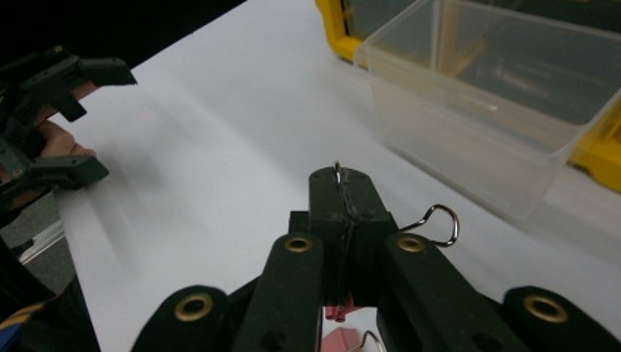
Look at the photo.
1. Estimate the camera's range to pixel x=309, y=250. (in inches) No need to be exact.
Close to 3 inches.
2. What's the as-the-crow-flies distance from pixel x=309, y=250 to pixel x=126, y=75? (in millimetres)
Estimated: 275 millimetres.
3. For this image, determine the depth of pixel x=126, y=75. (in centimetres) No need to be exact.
Looks like 27 centimetres.
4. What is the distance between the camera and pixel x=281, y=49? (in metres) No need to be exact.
The camera is 0.40 metres from pixel x=281, y=49.
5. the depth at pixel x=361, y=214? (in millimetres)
The camera is 80 millimetres from pixel x=361, y=214.
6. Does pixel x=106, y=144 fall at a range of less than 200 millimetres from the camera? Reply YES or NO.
NO
